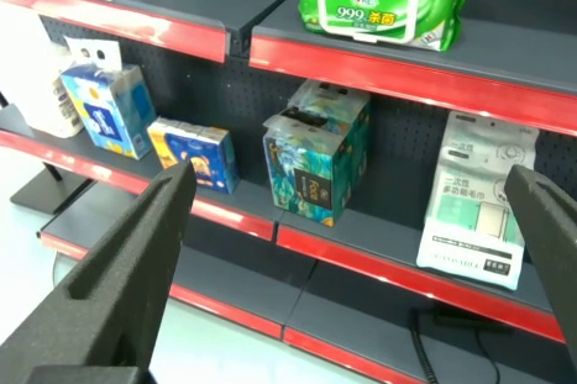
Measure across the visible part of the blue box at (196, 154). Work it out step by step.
Physical size ≈ 15.5 cm
Endpoints: (153, 145), (235, 163)
Size in pixels = sqrt((235 - 153)^2 + (163 - 145)^2) = 84 px
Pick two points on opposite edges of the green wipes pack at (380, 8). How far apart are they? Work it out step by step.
Physical size ≈ 18.1 cm
Endpoints: (299, 8), (460, 8)
Size in pixels = 460 - 299 = 161 px
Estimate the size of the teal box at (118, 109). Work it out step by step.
Physical size ≈ 19.3 cm
Endpoints: (97, 66), (141, 157)
Size in pixels = sqrt((141 - 97)^2 + (157 - 66)^2) = 101 px
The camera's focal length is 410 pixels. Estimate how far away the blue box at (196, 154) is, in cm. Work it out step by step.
Depth = focal length * physical size / size in pixels = 410 * 15.5 / 84 = 75.7 cm
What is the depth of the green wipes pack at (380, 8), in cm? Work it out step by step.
Depth = focal length * physical size / size in pixels = 410 * 18.1 / 161 = 46.1 cm
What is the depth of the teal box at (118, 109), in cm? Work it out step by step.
Depth = focal length * physical size / size in pixels = 410 * 19.3 / 101 = 78.3 cm
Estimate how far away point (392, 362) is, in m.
0.935
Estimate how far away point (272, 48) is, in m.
0.497
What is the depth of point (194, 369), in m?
0.984
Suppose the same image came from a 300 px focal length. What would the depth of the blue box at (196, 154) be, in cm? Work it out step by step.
Depth = focal length * physical size / size in pixels = 300 * 15.5 / 84 = 55.4 cm
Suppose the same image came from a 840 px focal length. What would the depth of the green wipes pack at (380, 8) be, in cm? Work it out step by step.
Depth = focal length * physical size / size in pixels = 840 * 18.1 / 161 = 94.4 cm
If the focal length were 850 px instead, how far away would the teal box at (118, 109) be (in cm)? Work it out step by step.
Depth = focal length * physical size / size in pixels = 850 * 19.3 / 101 = 162.4 cm
